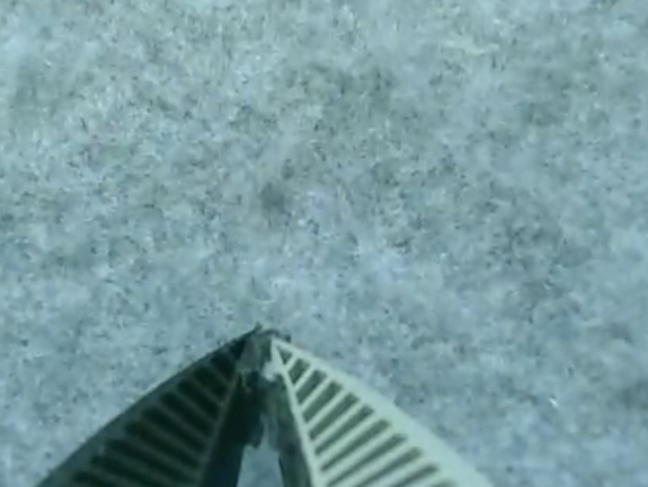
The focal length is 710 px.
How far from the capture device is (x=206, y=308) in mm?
142

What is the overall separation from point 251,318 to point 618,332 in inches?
2.77

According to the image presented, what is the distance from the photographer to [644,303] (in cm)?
13.6

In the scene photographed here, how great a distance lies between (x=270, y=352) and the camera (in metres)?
0.126

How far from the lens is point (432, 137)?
0.466 ft

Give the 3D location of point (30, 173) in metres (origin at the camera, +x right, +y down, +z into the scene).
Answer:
(-0.062, -0.015, 0.147)

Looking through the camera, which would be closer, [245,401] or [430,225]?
[245,401]

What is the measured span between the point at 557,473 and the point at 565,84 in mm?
75

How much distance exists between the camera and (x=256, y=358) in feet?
0.408

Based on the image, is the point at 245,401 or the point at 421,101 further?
the point at 421,101

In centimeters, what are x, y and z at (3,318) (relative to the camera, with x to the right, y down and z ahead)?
(-6.6, 1.5, 14.4)

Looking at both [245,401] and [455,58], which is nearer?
[245,401]

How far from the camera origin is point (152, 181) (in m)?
0.145

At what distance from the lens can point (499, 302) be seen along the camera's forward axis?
0.453ft

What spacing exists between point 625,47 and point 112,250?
0.110 meters

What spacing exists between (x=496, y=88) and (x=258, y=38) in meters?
0.050

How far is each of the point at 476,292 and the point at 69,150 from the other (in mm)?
88

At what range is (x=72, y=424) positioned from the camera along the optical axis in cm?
14.2

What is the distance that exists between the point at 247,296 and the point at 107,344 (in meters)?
0.030

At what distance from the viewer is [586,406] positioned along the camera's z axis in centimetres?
13.5

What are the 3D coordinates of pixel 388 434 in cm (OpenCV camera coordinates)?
(0.9, 2.7, 10.0)
